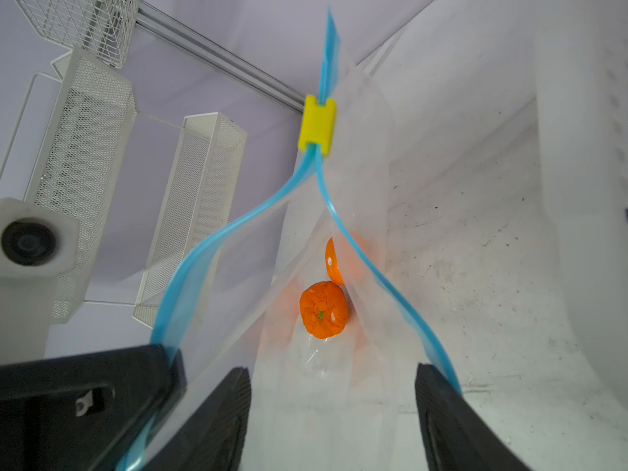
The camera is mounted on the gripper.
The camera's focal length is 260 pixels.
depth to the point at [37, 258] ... 13.6 centimetres
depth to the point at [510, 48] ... 21.7 centimetres
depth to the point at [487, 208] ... 20.9 centimetres
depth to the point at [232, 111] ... 58.6 centimetres
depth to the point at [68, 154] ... 36.5 centimetres
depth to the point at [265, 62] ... 56.0 centimetres
